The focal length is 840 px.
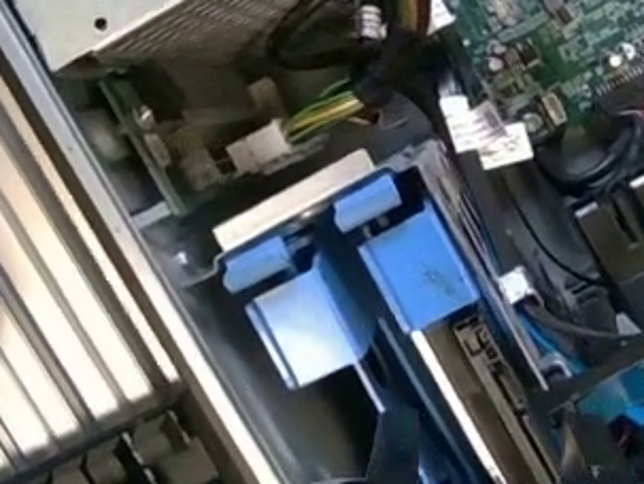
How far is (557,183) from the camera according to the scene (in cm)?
33.1

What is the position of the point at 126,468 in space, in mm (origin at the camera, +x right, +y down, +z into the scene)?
(-83, 97, 376)

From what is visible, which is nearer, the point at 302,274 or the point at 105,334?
the point at 302,274

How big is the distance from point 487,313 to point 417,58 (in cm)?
9.7

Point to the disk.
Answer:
(485, 400)

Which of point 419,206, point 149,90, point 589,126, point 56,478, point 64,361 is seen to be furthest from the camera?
point 64,361

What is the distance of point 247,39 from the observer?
0.285 metres

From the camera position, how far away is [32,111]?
20.6cm

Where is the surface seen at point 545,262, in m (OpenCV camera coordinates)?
(0.092, 0.008, 0.337)

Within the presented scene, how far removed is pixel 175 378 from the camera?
403 millimetres

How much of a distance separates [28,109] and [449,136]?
0.443 feet

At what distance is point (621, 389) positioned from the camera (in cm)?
17.0

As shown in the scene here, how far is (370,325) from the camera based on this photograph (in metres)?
0.237

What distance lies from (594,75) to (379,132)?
101 mm

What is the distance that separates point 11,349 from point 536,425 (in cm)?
28.3

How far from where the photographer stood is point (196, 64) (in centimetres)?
27.2

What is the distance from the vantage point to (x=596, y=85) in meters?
0.327

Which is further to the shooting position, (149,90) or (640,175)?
(640,175)
